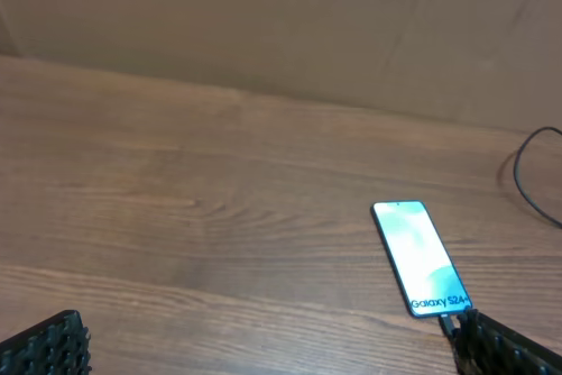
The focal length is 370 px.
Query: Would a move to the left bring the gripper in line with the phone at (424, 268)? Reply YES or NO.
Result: NO
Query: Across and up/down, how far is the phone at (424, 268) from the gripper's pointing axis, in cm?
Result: It's 19.4 cm right and 19.1 cm down in the gripper's frame.
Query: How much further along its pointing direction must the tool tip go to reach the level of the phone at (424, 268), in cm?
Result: The phone at (424, 268): 28.6 cm.
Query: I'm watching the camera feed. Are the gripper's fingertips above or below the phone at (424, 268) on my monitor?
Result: In the photo, the gripper's fingertips are below the phone at (424, 268).
